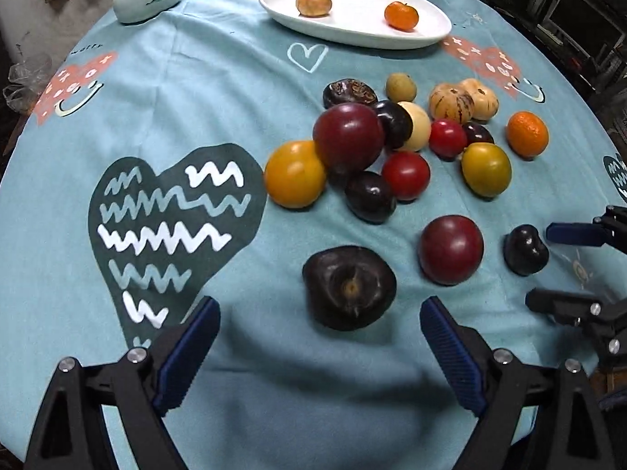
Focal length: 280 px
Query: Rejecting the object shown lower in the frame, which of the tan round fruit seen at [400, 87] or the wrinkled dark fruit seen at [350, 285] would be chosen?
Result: The tan round fruit
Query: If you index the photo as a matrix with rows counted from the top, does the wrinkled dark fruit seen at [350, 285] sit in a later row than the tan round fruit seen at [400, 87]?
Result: Yes
